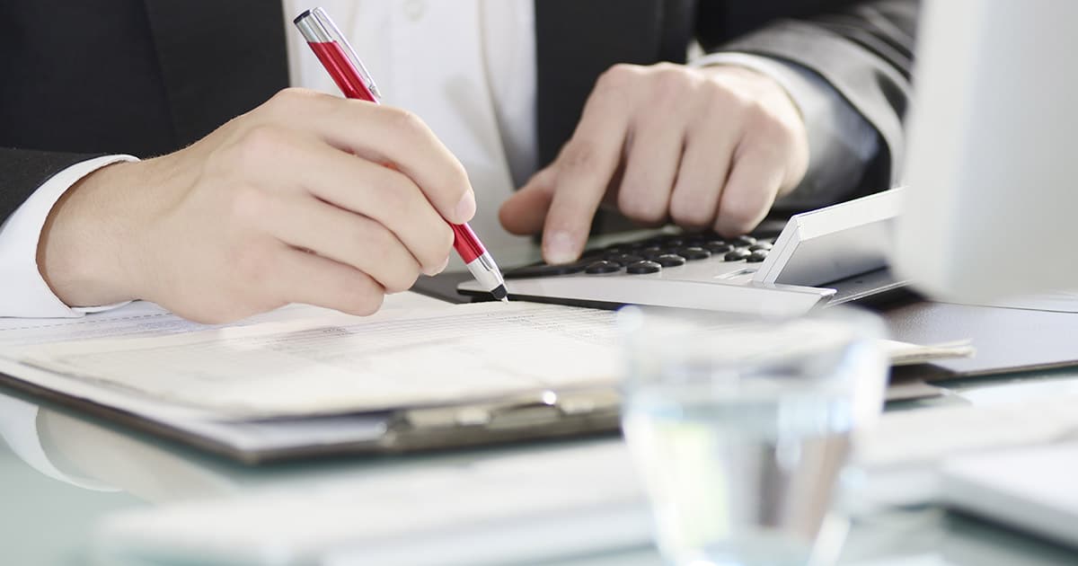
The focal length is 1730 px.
> Tell me how long the calculator is, end to end. [centimeters] Leave out the unit.
15.9
> What is the true length of the pen clip near column 332, row 33, not its size in pixels in centimeters? Leave out the unit.
4.2
> Tell me how far it is between the calculator near column 728, row 265 and the red pen near column 370, row 92. [centimeters] Leave out the unit.
15.1
